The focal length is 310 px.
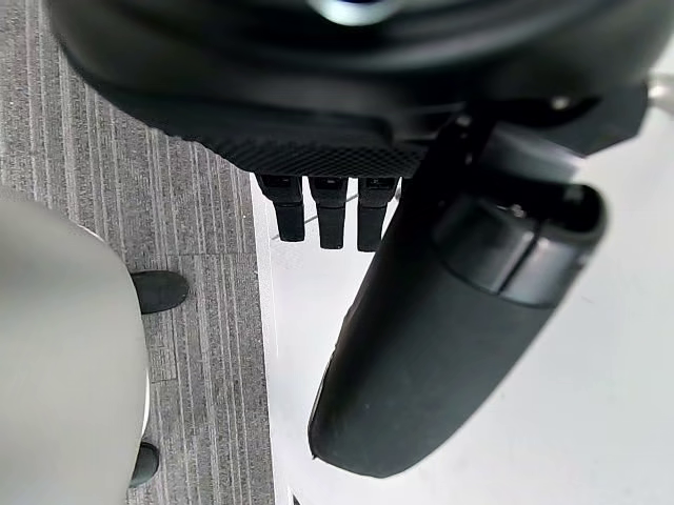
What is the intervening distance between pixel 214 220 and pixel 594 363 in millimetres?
618

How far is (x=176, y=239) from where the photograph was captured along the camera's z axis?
57.4cm

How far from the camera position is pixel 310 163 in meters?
0.082

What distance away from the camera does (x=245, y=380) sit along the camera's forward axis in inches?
24.40

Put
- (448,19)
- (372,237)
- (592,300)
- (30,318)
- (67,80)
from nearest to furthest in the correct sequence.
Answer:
1. (448,19)
2. (30,318)
3. (592,300)
4. (372,237)
5. (67,80)

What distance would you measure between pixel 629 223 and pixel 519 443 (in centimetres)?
11.6

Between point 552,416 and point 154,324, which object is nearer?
point 552,416

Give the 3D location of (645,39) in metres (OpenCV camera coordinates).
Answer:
(0.041, -0.032, 0.043)

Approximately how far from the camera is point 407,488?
24.5 centimetres

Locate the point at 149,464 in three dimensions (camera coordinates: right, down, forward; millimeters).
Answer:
(-342, 331, 521)

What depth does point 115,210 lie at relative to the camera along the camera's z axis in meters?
0.531

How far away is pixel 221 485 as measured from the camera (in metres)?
0.584

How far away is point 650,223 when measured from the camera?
4.32 inches

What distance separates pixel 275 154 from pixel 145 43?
0.118 ft

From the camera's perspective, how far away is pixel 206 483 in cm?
57.2

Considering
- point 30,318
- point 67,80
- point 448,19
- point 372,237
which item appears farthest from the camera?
point 67,80

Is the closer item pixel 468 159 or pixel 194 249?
pixel 468 159

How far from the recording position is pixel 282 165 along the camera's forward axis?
8.3cm

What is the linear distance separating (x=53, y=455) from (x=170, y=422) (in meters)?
0.528

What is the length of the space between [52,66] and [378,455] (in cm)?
75.0

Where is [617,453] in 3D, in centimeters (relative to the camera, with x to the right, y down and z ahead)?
(10.4, 7.3, 12.1)

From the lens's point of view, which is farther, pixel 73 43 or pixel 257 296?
pixel 257 296

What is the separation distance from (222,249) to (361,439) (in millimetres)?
611
